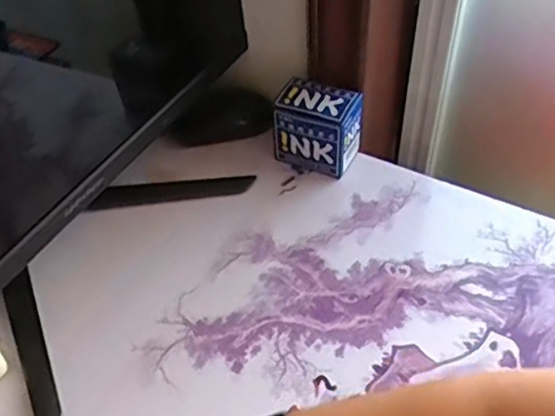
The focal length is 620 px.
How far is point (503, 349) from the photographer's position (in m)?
0.471

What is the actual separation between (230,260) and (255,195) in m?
0.077

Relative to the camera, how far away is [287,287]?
52.3 cm

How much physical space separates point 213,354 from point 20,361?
0.482 ft

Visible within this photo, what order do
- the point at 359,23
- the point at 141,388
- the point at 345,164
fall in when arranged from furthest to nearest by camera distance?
the point at 345,164 → the point at 359,23 → the point at 141,388

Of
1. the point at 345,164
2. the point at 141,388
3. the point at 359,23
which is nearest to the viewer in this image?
the point at 141,388

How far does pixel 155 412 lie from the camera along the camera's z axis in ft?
1.485

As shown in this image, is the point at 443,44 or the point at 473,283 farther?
the point at 443,44

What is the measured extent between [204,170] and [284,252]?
128mm

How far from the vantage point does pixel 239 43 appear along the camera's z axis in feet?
2.021

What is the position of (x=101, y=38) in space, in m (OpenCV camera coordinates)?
(-0.252, -0.242, 0.897)

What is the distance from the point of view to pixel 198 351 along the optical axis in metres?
0.485

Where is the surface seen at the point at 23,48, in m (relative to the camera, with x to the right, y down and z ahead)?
(-0.393, -0.247, 0.974)

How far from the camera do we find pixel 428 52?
2.086 ft

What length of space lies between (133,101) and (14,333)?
296 millimetres

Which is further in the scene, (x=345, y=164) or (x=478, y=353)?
(x=345, y=164)

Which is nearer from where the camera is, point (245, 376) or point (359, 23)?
point (245, 376)

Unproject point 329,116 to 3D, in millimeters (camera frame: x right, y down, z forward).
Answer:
(46, -81, 554)

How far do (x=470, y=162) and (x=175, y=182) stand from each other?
43.5 cm

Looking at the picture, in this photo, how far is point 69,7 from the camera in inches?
36.61

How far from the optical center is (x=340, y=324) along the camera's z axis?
1.628 feet

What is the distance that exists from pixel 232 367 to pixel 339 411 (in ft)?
0.607

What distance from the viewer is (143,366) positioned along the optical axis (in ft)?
1.571
